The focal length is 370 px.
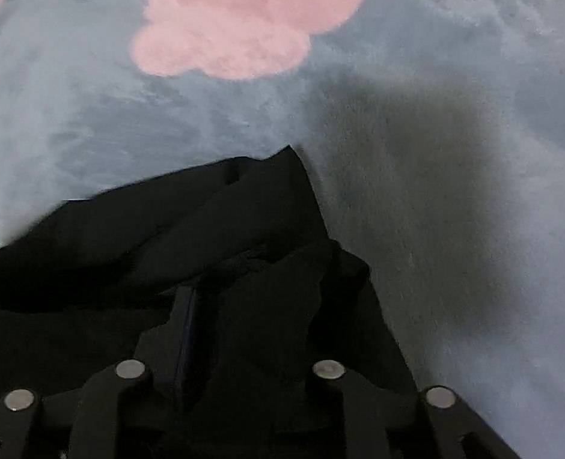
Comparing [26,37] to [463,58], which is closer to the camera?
[463,58]

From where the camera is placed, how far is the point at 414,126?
172 millimetres

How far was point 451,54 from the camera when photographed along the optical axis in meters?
0.168

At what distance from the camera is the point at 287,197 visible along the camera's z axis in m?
0.174

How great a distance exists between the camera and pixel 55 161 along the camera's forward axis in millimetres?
224

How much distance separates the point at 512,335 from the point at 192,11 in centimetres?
26.5

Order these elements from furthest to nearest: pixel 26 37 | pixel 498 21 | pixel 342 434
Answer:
1. pixel 26 37
2. pixel 498 21
3. pixel 342 434

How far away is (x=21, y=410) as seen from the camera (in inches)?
2.24

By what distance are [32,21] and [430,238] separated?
37.7 cm

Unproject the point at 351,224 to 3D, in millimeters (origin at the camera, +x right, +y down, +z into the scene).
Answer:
(33, -2, 178)

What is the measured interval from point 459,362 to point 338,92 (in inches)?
5.83

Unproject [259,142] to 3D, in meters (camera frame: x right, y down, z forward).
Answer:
(-0.012, -0.046, 0.190)

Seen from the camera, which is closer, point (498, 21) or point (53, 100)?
point (498, 21)

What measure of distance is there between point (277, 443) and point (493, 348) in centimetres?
13.2

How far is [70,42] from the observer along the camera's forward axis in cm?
23.4

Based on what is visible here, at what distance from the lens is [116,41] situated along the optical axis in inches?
8.77

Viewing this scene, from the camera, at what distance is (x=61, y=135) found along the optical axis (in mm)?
225
